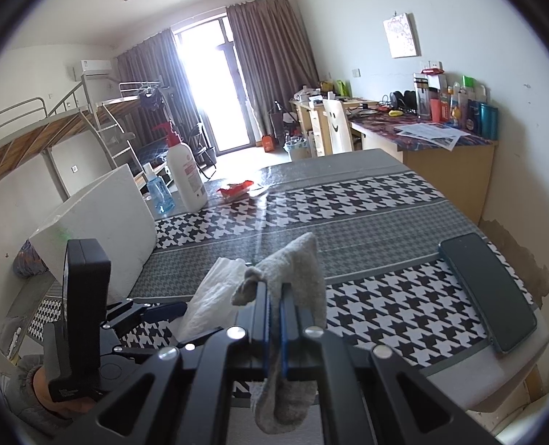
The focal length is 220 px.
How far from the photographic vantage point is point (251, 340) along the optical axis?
7.2cm

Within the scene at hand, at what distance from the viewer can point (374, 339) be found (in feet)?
0.535

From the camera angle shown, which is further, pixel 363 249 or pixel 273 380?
pixel 363 249

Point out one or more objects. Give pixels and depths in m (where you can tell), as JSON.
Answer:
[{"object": "red wrapper", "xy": [235, 192], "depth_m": 0.438}, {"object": "dark phone", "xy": [488, 289]}, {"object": "white lotion bottle", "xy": [186, 177], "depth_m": 0.412}, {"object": "small blue bottle", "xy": [159, 193], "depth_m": 0.479}, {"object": "grey sock", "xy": [302, 268], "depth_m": 0.127}]

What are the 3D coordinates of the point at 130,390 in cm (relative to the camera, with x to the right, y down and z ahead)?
(-4.3, 4.9, 4.1)

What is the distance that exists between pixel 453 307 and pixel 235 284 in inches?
9.04

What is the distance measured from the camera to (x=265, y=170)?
55.7 centimetres

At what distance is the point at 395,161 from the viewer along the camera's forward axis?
0.454 metres

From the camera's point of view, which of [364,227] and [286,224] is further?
[286,224]

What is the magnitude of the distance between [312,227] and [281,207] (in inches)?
3.40

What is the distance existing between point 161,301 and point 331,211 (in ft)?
0.924

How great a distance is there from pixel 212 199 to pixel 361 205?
1.036 feet

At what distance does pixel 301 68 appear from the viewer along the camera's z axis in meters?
2.999

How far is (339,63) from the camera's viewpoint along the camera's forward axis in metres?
2.035

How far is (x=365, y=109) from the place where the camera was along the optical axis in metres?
1.109

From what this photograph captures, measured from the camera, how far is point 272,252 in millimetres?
292

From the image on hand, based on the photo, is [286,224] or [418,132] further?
[418,132]

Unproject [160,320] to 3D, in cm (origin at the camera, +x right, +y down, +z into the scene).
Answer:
(-12.4, 10.5, 20.2)
